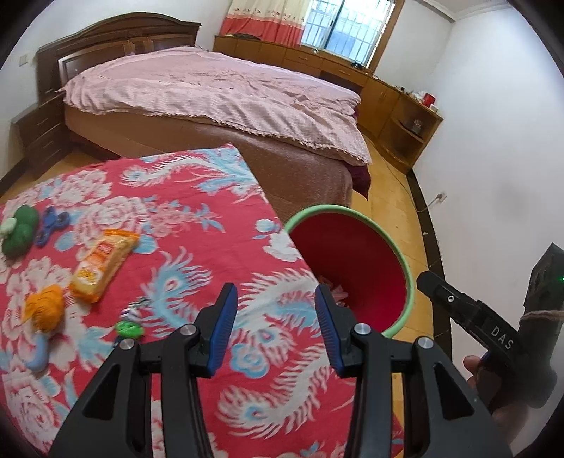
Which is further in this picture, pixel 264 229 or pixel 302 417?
pixel 264 229

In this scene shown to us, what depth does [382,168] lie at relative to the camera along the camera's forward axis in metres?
1.948

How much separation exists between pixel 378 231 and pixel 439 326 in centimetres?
96.7

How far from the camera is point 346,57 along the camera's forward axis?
2.325 metres

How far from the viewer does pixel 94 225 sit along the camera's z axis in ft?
0.686

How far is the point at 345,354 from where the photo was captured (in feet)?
0.228

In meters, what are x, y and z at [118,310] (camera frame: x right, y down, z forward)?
(-0.162, 0.078, 0.163)

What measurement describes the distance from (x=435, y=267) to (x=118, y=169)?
1562 mm

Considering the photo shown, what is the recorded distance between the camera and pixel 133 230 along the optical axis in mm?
225

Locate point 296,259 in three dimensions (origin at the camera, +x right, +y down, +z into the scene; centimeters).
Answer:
(2.0, 3.2, 26.4)

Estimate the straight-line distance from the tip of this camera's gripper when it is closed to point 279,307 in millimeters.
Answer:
97

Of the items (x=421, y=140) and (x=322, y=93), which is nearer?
(x=322, y=93)

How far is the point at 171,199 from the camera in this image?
0.273 metres

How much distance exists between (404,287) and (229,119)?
0.722 metres

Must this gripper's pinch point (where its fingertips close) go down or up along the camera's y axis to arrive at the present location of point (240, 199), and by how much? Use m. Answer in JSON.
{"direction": "up", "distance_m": 0.084}

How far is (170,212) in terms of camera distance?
0.850 feet

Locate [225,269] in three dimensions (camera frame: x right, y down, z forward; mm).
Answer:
(-60, 40, 230)

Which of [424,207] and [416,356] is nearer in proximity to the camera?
[416,356]

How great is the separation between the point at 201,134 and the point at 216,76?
744 mm

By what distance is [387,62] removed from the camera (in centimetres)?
203.4

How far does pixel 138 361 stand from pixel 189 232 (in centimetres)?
20.4

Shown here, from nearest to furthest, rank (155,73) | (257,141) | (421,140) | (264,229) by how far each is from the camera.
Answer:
(264,229) < (257,141) < (155,73) < (421,140)

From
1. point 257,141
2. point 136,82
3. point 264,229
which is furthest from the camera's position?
point 136,82

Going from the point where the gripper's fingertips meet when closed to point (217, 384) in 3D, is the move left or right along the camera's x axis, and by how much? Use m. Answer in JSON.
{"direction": "left", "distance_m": 0.055}

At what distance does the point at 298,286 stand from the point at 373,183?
1678 millimetres

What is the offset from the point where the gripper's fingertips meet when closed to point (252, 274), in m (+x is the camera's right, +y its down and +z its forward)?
(-0.030, 0.011, 0.105)

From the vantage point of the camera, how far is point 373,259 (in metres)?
0.405
